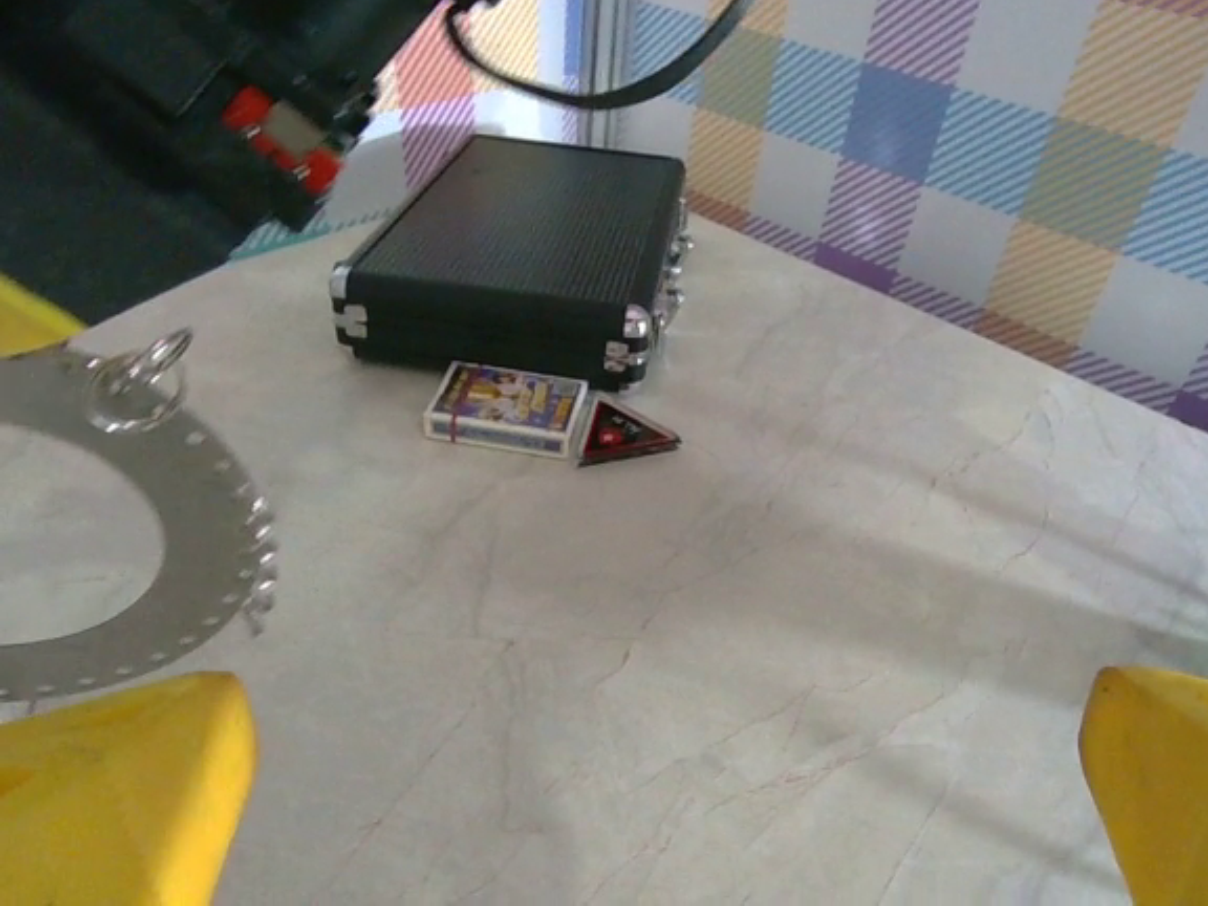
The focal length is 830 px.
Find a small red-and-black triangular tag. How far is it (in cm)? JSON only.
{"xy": [621, 433], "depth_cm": 51.1}
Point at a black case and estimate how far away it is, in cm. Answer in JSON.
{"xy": [533, 256], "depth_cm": 55.9}
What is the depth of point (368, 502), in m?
0.450
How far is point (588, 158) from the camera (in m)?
0.723
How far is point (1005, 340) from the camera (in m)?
0.758
